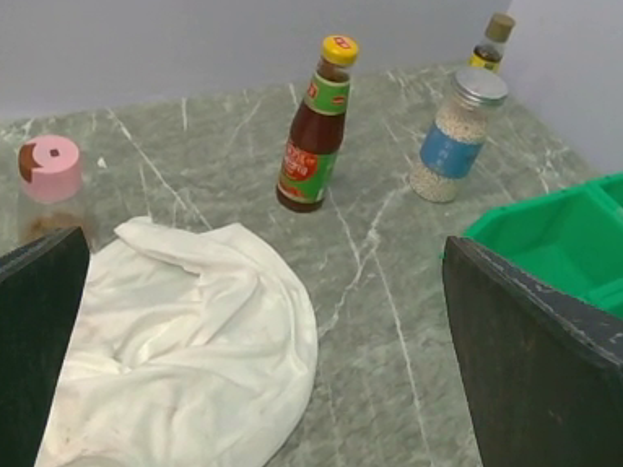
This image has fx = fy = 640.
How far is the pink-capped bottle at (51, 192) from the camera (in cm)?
49.5
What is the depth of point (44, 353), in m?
0.125
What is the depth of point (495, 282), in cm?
11.3
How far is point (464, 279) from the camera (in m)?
0.132
